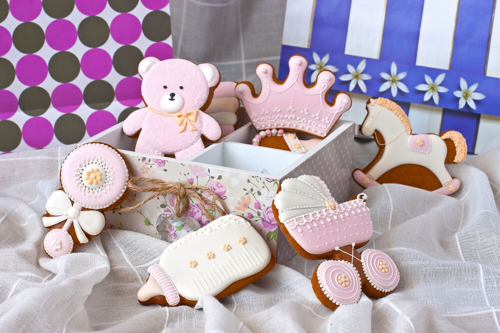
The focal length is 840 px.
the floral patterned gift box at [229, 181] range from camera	652 millimetres
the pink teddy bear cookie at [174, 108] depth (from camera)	712 millimetres
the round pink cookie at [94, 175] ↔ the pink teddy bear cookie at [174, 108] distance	94 millimetres
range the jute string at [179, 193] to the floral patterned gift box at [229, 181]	42 millimetres
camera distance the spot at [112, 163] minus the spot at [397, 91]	-242 millimetres
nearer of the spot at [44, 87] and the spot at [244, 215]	the spot at [244, 215]
